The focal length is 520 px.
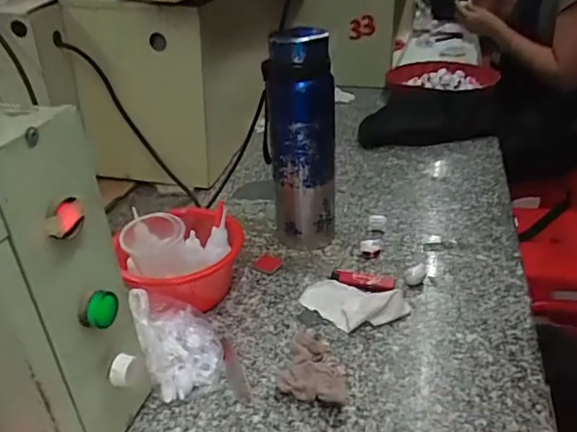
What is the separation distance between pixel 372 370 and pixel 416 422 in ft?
0.22

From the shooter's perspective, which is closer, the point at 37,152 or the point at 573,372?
the point at 37,152

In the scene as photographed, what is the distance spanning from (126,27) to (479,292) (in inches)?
23.62

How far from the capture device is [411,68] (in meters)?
1.19

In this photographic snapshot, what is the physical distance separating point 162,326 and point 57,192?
209 millimetres

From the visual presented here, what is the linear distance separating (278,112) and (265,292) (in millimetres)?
211

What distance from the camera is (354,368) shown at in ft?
1.68

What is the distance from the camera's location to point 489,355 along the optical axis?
51.6cm

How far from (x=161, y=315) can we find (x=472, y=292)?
34.8 cm

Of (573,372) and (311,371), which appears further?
(573,372)

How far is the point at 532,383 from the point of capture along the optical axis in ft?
1.59

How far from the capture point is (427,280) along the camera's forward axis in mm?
615

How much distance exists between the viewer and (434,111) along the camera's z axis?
3.442ft

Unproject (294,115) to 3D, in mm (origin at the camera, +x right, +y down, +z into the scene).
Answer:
(7, -115, 590)

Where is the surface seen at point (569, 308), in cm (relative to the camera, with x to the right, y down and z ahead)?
(56.5, 18.5, 104.5)

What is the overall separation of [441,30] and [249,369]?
1400 mm

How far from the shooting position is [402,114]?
103.6 centimetres

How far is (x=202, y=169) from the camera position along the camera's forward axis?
978mm

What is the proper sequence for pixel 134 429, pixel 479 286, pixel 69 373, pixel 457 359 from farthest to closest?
pixel 479 286 → pixel 457 359 → pixel 134 429 → pixel 69 373

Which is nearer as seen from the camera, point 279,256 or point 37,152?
point 37,152

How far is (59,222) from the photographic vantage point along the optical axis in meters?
0.34

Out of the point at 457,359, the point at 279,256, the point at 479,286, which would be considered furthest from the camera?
the point at 279,256

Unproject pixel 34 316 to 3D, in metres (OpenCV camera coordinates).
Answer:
(-0.165, 0.065, 0.337)
